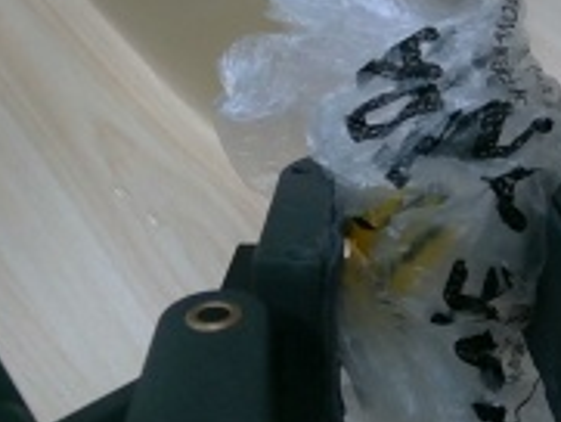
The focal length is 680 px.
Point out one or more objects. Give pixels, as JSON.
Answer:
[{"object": "crumpled clear wrapper", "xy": [410, 23]}]

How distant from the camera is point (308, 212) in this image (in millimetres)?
87

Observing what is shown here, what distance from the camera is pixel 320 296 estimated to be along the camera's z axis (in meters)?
0.077

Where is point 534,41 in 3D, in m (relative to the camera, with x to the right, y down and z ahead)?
(0.083, -0.055, 0.209)

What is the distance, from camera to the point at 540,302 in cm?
8.7

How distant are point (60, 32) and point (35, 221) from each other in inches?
3.09

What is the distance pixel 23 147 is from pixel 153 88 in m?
0.048

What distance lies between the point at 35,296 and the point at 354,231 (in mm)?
151

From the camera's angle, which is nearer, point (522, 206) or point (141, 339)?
point (522, 206)

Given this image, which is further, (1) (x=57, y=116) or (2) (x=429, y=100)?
(1) (x=57, y=116)

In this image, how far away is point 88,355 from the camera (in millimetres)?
203

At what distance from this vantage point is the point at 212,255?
206 millimetres

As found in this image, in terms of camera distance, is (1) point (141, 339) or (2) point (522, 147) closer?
(2) point (522, 147)

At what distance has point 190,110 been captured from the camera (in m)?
0.231

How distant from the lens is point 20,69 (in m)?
0.258

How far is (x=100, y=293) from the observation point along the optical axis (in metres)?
0.210

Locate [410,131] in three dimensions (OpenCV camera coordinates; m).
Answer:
(0.017, -0.011, 0.088)
